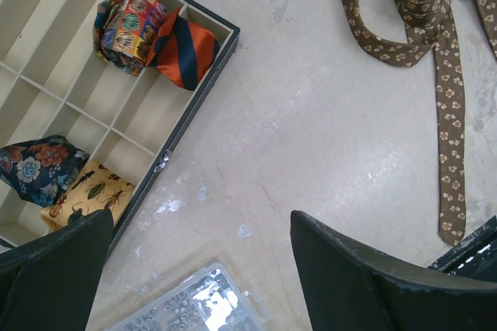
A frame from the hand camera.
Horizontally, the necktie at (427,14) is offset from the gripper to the right.
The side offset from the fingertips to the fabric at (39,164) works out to 16.6 centimetres left.
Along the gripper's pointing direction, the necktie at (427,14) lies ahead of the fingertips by 29.7 centimetres.
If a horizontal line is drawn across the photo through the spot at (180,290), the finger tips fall above it.
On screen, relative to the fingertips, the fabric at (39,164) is higher.
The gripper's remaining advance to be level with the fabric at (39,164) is 11.6 centimetres.
